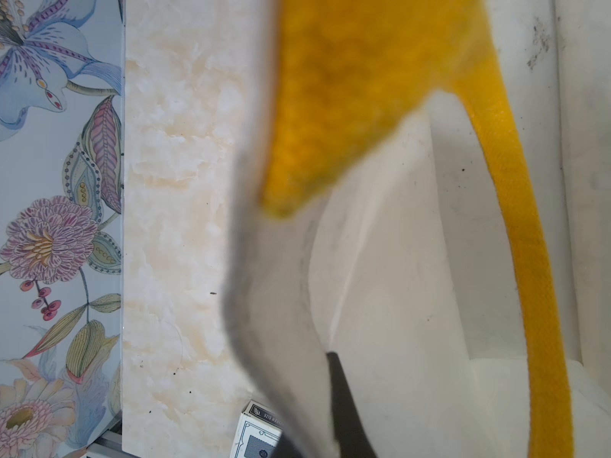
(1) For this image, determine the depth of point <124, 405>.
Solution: Approx. 35 centimetres
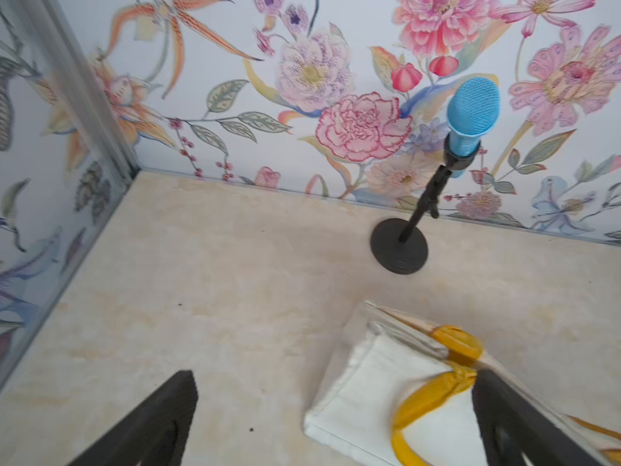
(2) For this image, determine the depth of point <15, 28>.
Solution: Approx. 38 centimetres
